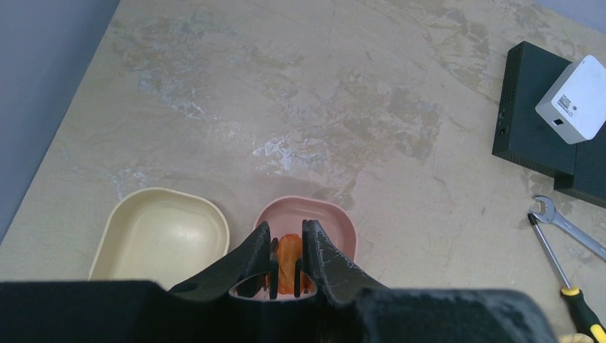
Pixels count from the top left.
What is the forward (approach-axis) distance from the jaw tips to the wrench at [548, 216], in centimeters? Just the number.
=> 13.7
What is the forward (approach-axis) distance from the jaw tips to the screwdriver at [586, 321], in centimeters? Just the number.
=> 2.9
The gripper must shift which way to line up with the wrench at [548, 216], left or right?
=> right
From the jaws, how far left or right is the screwdriver at [586, 321], in centimeters? Just the number. Count right as positive.
=> +33.8
